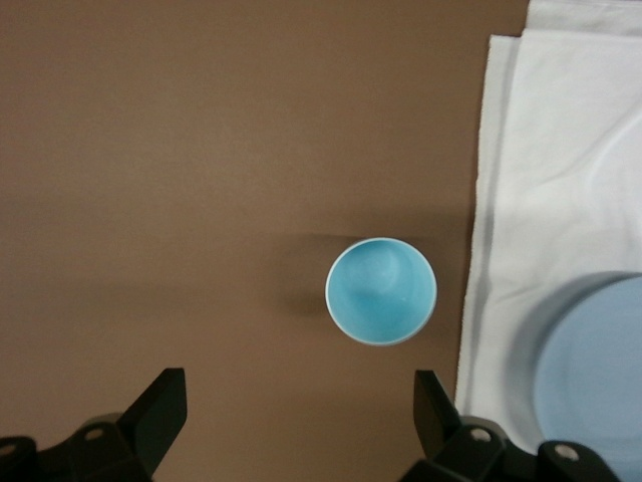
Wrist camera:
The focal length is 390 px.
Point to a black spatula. Not visible.
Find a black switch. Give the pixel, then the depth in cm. Not visible.
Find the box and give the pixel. Not found.
